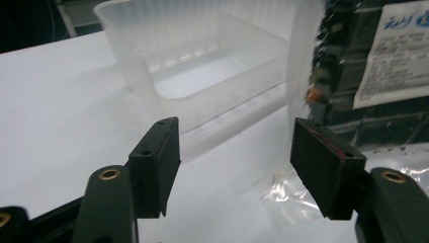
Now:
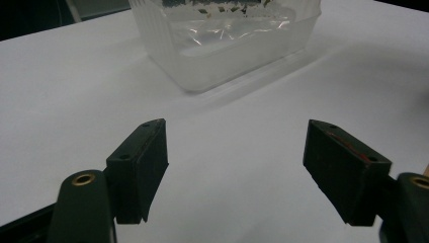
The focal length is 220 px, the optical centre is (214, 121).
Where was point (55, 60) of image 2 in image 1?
[23, 88]
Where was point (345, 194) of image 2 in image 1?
on the gripper
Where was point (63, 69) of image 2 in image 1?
[30, 100]
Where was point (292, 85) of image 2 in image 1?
[285, 124]
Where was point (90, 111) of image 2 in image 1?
[53, 156]
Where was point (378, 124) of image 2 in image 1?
hidden
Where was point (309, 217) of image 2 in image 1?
out of view
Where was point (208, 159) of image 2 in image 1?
[185, 223]
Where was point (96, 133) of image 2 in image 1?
[56, 185]
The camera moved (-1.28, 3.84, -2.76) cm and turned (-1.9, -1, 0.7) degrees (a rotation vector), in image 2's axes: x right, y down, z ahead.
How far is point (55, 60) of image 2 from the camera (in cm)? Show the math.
In image 1: (23, 88)
Lens distortion: small
With the camera's turn undone = (23, 88) rotated by (1.9, 1, -0.7) degrees = (28, 83)
Parallax in x = 28 - 55 = -27 px
Pixels from centre = 28 - 214 = -186 px
Depth = (focal length * move right - pixels from centre * move ahead) / parallax = (220 * (-1.28) - (-186) * (-2.76)) / (-27) = (-281.6 - 513.36) / (-27) = -794.96 / (-27) = 29.4 cm
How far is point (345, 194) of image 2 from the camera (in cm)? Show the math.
In image 1: it moves with the camera, so can't triangulate
Estimated depth ≈ 7.6 cm
